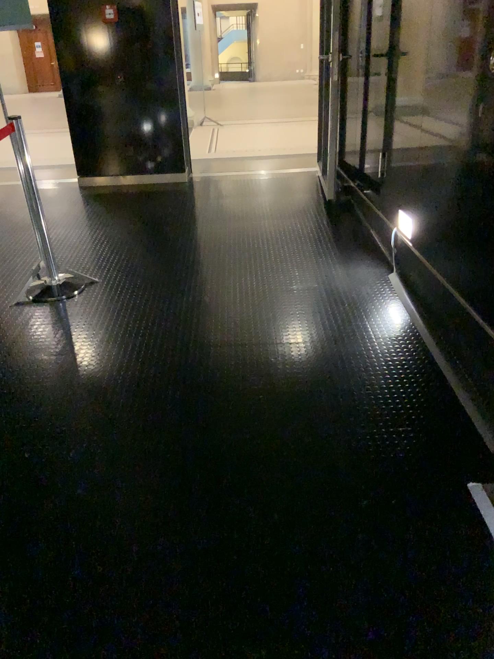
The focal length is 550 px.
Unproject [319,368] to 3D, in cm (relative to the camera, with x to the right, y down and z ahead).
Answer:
(34, 21, 254)

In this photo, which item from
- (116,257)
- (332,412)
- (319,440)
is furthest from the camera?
(116,257)

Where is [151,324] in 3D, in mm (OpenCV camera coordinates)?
(-510, 11, 2967)

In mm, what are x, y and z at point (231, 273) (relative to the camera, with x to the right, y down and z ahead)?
(-90, -312, 3451)

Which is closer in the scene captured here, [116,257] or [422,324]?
[422,324]

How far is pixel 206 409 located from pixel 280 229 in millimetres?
2112

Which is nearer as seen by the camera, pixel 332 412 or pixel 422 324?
pixel 332 412

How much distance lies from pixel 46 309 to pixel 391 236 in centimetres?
206

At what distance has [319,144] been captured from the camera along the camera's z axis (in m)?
4.35

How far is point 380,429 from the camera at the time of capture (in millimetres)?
2156

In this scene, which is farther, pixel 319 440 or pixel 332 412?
pixel 332 412

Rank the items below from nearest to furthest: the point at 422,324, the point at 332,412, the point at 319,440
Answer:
the point at 319,440 < the point at 332,412 < the point at 422,324

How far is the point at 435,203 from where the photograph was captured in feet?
9.69

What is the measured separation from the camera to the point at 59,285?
334 cm

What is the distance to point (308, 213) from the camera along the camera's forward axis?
434cm

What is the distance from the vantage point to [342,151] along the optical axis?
13.7 feet

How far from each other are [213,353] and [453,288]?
1.20m

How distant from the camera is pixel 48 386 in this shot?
2502mm

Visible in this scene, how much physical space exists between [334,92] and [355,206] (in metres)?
0.85

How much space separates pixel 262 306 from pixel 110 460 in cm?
132

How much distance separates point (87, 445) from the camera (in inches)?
84.6

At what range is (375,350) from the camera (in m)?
2.65

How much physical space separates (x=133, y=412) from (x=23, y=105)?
79.5 inches
